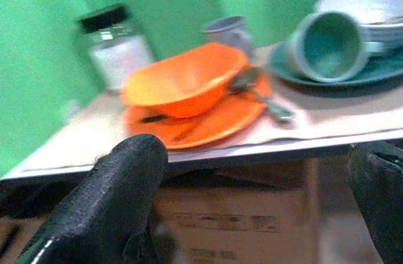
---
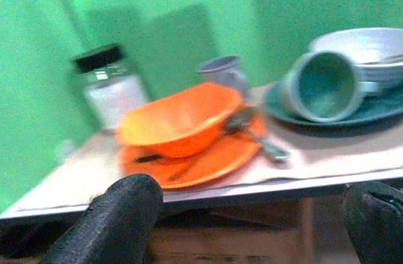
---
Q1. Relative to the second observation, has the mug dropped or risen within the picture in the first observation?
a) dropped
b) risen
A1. b) risen

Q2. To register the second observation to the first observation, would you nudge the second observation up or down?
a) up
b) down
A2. a) up

